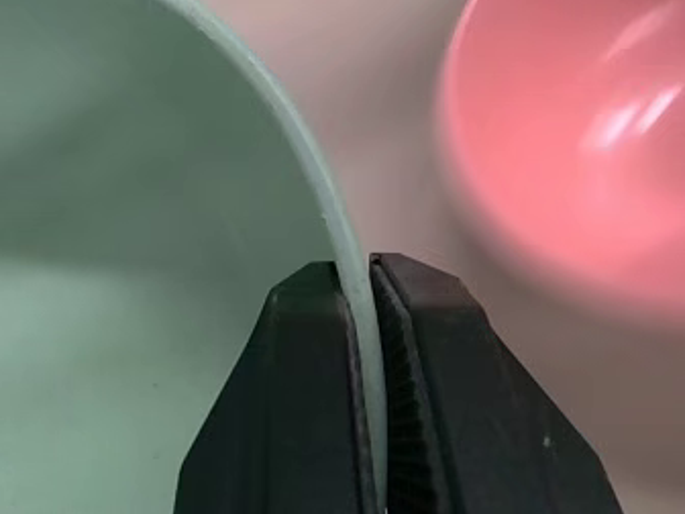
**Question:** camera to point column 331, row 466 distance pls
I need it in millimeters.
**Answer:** 65

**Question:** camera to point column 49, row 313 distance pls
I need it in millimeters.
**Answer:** 135

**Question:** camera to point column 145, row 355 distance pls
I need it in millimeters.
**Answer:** 130

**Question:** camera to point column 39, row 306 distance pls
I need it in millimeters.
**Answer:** 135

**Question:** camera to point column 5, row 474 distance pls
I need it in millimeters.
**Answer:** 134

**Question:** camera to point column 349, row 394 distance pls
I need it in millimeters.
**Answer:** 70

